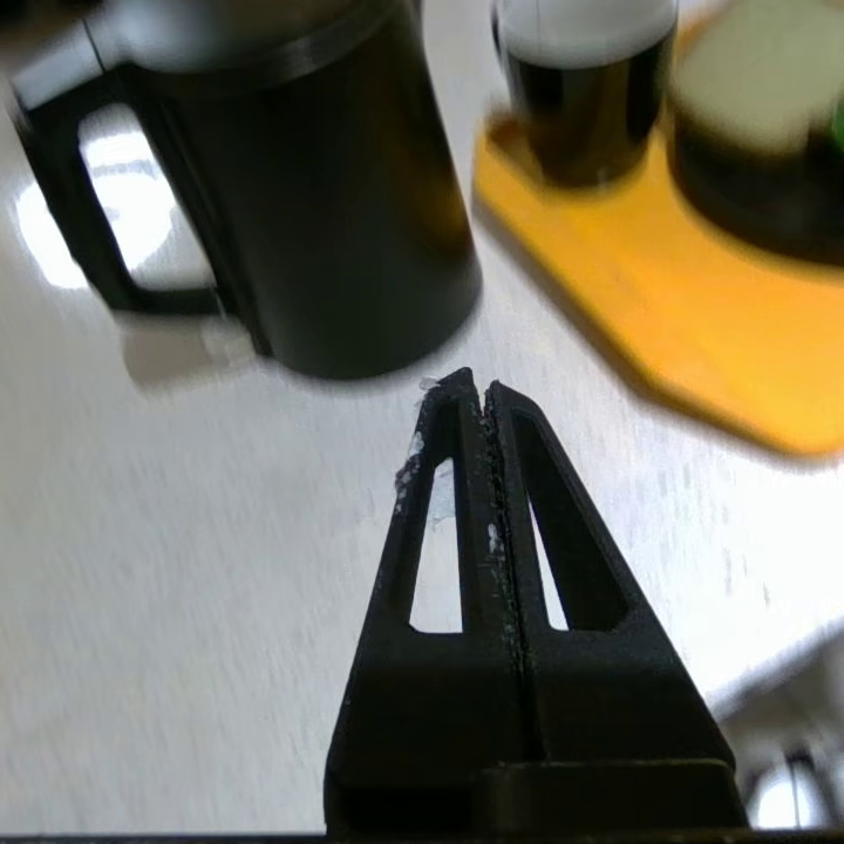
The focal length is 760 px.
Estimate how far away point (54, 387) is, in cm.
47.8
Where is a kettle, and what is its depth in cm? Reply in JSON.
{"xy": [292, 189], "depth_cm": 31.4}
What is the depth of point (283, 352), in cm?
40.3
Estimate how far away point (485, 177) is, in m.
0.47
